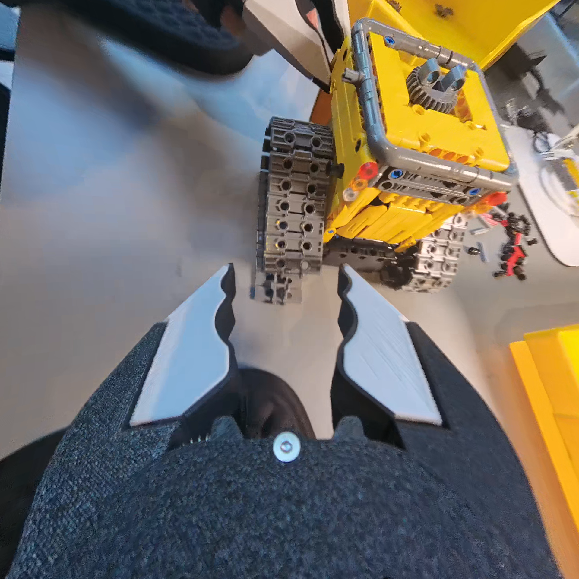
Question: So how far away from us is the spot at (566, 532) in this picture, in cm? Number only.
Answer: 19.5

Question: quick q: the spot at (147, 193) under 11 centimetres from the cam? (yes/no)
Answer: No.

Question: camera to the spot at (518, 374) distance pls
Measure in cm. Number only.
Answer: 23.2

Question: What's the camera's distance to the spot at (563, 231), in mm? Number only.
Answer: 318

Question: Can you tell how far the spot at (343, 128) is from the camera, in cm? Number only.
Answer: 13.6

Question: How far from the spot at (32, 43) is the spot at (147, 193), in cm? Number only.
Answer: 16.3

